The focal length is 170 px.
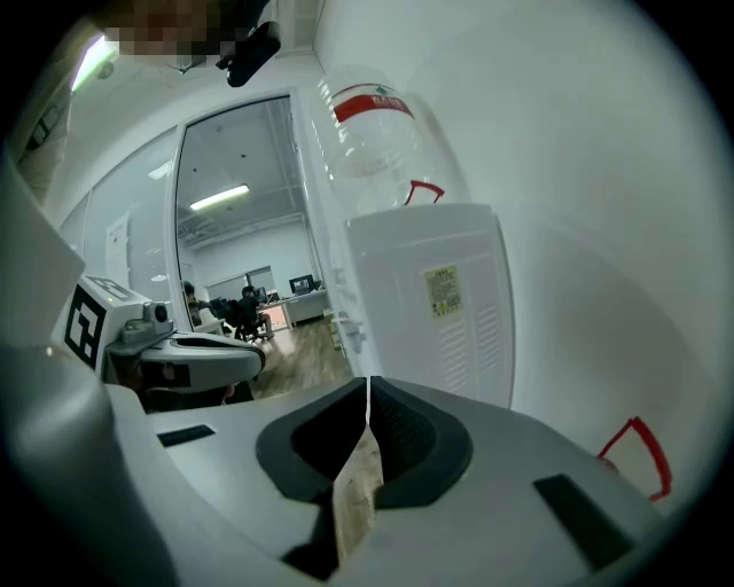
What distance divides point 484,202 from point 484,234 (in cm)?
8.9

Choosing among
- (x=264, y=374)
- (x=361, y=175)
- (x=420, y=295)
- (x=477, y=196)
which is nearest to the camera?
(x=420, y=295)

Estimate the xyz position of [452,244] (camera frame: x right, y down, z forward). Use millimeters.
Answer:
(128, -75, 243)

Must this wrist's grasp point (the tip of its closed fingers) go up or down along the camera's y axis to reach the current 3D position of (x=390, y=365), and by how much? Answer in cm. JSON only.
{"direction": "down", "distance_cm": 4.4}

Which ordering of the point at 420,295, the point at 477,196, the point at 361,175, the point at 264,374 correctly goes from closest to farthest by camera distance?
the point at 420,295 < the point at 477,196 < the point at 361,175 < the point at 264,374

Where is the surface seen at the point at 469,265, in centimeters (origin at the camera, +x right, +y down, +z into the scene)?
(16.3, -4.6, 25.3)

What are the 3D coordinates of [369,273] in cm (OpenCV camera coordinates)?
(0.2, -2.6, 21.2)

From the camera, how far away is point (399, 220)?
220 mm

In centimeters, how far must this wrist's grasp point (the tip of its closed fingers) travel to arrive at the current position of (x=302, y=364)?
208.9

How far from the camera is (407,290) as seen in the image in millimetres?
224

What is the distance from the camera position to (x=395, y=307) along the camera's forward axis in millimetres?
221

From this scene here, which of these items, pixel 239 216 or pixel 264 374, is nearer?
pixel 264 374

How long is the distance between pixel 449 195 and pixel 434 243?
0.174 metres

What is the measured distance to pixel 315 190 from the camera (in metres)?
0.886

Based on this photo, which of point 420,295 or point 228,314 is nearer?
point 420,295

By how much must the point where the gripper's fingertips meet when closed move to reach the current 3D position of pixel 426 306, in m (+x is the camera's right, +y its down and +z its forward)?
(0.088, -0.036, 0.128)

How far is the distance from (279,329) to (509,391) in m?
4.748

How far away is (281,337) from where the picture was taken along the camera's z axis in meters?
3.503

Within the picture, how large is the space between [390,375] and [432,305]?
0.115 metres

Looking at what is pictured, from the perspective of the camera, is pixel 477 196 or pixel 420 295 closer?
pixel 420 295

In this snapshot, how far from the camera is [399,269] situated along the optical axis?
22.0cm

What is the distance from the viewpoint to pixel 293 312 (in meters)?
4.261

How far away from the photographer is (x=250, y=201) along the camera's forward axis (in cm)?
329.1

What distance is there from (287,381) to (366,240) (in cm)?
178.4

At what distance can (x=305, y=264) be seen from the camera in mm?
4360

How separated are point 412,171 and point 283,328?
469.4cm

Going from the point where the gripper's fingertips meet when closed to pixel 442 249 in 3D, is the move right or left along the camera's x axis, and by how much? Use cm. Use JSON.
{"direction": "right", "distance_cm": 11.5}
